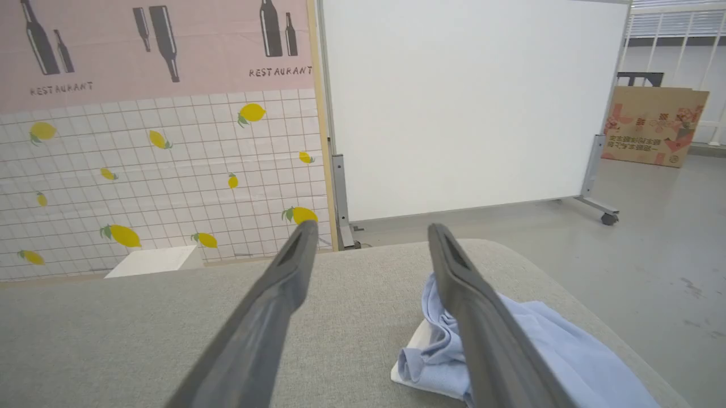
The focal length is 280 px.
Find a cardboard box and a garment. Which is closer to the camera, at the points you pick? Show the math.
Cardboard box: at (651, 124), depth ≈ 174.4 cm
Garment: at (545, 339), depth ≈ 24.4 cm
Depths: 24.4 < 174.4
Answer: garment
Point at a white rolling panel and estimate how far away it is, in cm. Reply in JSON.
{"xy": [470, 107], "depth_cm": 100.4}
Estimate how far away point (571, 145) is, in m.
1.125
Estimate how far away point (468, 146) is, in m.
1.062
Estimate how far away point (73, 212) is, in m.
0.825
